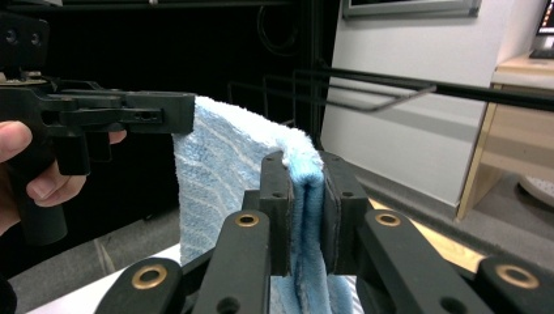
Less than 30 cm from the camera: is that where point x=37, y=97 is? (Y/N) Y
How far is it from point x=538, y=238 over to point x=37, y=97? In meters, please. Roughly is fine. Approx. 1.75 m
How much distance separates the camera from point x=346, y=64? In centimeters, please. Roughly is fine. Approx. 158 cm
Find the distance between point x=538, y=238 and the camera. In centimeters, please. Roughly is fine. Approx. 126 cm
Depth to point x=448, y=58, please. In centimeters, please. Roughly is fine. Approx. 119 cm
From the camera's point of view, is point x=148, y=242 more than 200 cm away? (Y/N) N
